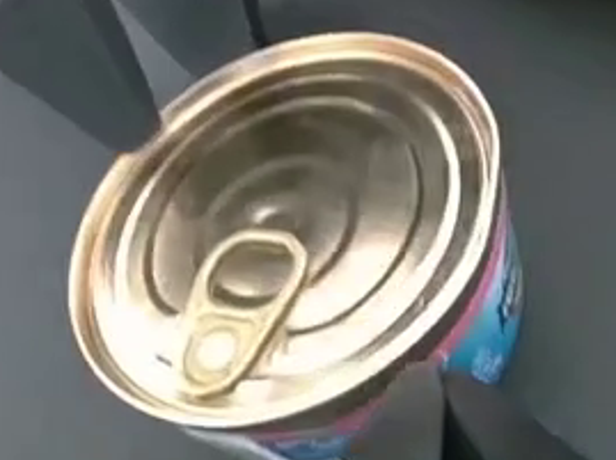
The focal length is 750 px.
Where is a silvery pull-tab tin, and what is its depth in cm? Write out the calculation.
Location: (294, 248)
Opposite edges: (92, 365), (497, 151)
Apparent span = √((497 − 92)² + (365 − 151)²) = 458 px
Actual span ≈ 7.9 cm
Depth = focal length × actual span ÷ apparent span = 750 × 7.9 ÷ 458 = 12.9 cm
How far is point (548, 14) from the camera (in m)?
0.204
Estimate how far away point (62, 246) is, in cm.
22.1
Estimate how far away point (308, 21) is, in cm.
23.9
